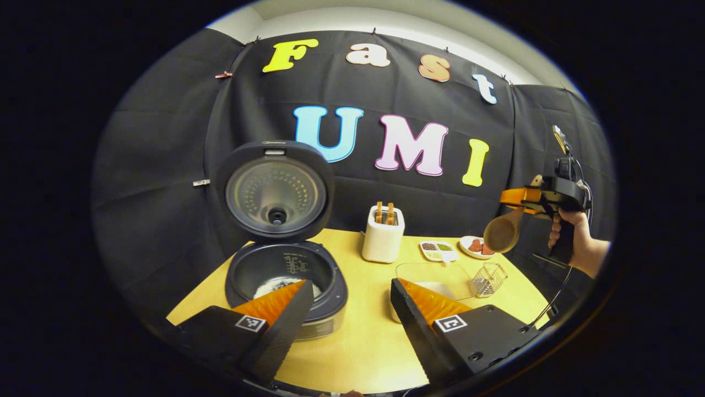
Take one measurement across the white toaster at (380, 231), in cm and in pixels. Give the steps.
Actual size ≈ 11.9 cm
Endpoints: (365, 229), (402, 236)
Apparent size = √((402 − 365)² + (236 − 229)²) = 38 px
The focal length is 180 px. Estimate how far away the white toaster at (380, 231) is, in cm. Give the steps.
Depth = focal length × actual size ÷ apparent size = 180 × 11.9 ÷ 38 = 56.4 cm
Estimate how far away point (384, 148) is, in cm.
78.2
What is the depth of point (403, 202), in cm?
85.9
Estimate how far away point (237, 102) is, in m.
0.65
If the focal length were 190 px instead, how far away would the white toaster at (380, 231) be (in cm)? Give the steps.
Depth = focal length × actual size ÷ apparent size = 190 × 11.9 ÷ 38 = 59.5 cm
